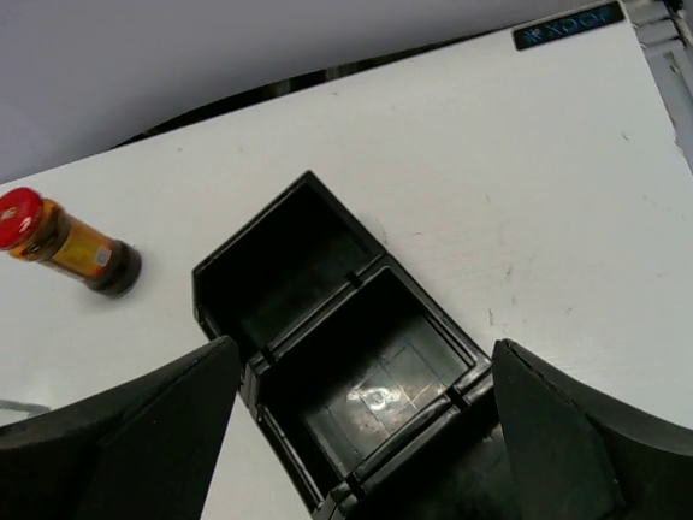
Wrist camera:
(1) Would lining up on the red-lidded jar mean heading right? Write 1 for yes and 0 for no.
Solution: 0
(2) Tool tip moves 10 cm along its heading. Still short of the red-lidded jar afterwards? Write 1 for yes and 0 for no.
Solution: 1
